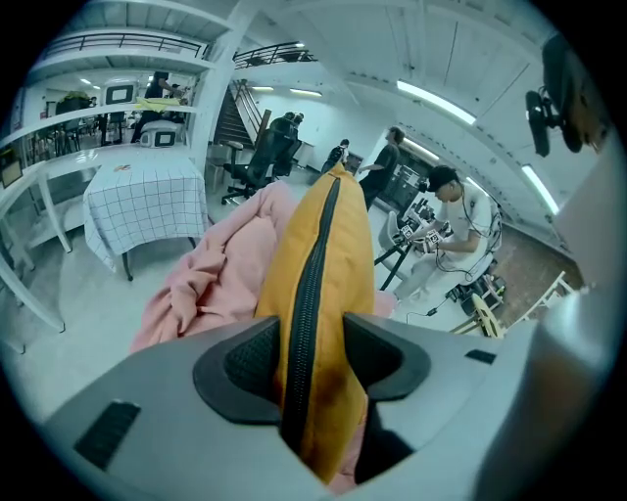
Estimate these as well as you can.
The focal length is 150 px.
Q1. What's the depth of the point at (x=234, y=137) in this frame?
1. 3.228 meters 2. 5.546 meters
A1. 1

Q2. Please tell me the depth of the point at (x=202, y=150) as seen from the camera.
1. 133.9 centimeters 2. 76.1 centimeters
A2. 1

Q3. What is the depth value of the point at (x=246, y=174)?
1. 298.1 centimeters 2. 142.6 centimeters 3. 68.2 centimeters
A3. 2

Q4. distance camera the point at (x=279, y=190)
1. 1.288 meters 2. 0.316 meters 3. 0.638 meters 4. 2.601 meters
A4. 2

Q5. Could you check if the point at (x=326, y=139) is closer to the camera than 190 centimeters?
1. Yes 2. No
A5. 2

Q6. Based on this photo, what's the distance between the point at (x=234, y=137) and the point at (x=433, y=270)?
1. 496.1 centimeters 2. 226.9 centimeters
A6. 1

